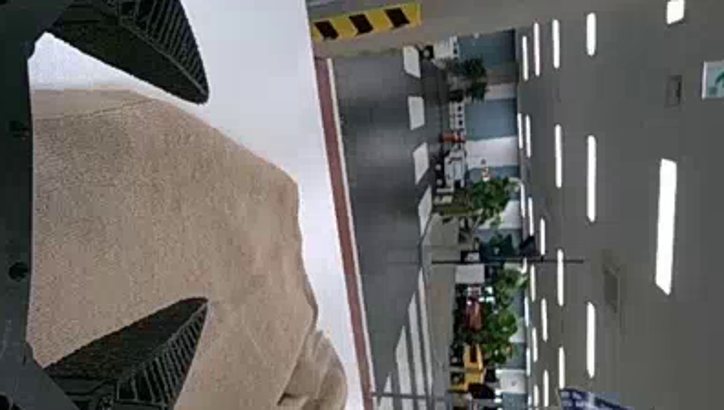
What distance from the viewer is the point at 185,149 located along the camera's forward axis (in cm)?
28.6

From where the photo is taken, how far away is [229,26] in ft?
1.227

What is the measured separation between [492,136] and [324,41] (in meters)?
8.281

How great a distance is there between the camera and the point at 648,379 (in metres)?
4.277

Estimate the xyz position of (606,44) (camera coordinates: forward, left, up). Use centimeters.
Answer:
(495.2, -310.8, 204.2)

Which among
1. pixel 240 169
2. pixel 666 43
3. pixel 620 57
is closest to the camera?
pixel 240 169

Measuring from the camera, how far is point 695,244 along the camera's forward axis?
3196 millimetres

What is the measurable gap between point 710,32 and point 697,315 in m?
2.232

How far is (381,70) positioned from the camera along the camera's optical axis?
15.349 ft

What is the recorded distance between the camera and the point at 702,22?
2896 millimetres

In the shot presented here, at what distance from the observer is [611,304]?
5276 mm

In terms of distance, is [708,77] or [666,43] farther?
[666,43]

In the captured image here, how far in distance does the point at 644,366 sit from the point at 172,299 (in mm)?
5516

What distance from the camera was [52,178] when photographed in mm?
206

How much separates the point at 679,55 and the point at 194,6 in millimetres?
4192

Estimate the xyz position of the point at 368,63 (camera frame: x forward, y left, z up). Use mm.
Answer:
(4140, -67, 1494)

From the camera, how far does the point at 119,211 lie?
24.6 centimetres

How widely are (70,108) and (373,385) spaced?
3.827 metres

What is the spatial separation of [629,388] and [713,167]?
10.797ft

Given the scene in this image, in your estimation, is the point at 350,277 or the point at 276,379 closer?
the point at 276,379

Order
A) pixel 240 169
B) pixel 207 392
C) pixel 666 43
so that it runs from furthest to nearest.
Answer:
pixel 666 43 → pixel 240 169 → pixel 207 392

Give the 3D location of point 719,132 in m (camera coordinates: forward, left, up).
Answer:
(2.800, -2.571, 0.521)

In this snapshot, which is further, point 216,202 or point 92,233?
point 216,202
